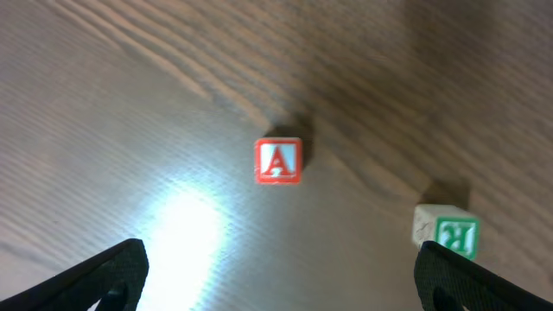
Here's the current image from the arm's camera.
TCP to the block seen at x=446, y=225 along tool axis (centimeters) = 7.7
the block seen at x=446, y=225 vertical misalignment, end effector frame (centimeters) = down: 5.2
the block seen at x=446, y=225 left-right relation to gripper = right
